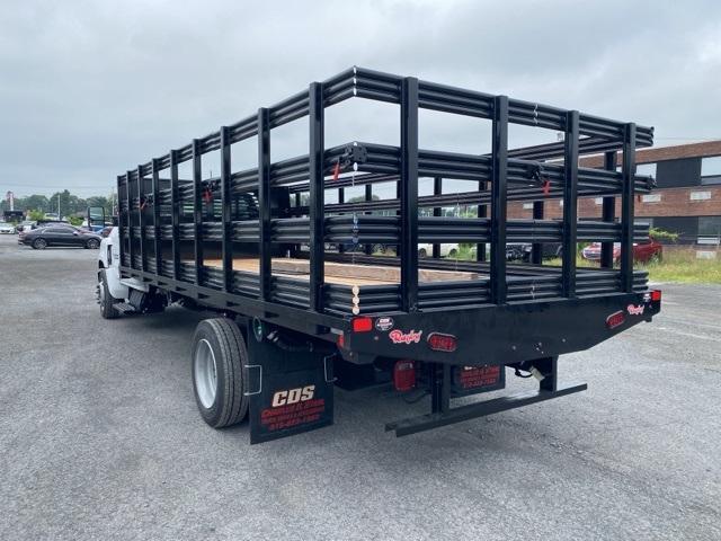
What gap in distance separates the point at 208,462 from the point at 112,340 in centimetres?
469

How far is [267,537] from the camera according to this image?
9.16 feet

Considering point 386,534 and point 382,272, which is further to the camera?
point 382,272

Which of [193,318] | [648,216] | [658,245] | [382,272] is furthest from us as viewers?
[648,216]

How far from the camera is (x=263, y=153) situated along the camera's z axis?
3438 millimetres

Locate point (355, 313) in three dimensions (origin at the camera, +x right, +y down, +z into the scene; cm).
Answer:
(-3, 22, 275)

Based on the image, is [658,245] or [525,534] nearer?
[525,534]

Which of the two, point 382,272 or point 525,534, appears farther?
point 382,272

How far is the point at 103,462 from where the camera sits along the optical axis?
144 inches

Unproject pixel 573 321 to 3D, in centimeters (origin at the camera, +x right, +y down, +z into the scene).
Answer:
(142, 34, 359)

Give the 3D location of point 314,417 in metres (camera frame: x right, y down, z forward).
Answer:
(-0.33, 1.07, 3.91)

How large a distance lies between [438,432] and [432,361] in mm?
1491

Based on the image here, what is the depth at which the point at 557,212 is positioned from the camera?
94.7ft

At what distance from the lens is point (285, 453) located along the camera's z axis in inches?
152

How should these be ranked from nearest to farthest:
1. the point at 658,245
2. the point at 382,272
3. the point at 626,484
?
the point at 626,484
the point at 382,272
the point at 658,245

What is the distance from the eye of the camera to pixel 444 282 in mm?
3090

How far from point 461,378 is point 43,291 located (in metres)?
12.8

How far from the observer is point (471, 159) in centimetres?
310

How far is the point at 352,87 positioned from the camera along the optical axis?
2.71 metres

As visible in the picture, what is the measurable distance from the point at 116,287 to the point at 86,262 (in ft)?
56.1

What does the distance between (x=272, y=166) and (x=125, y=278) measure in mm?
5214

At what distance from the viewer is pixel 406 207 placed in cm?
288

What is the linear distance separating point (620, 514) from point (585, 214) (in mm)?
26769
